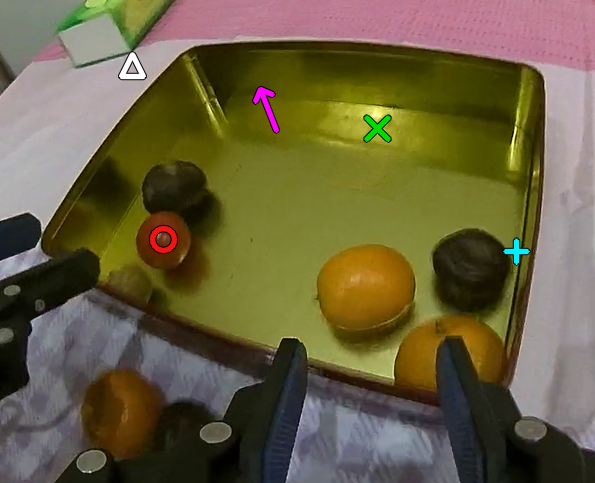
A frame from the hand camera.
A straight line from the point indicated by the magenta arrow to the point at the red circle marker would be 13.5 cm long.
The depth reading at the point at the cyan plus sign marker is 18.5 cm.
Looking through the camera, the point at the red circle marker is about 21.4 cm away.
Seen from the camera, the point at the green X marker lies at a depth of 25.2 cm.
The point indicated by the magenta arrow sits 28.9 cm from the camera.
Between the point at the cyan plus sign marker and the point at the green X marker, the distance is 11.4 cm.
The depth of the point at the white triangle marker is 39.7 cm.
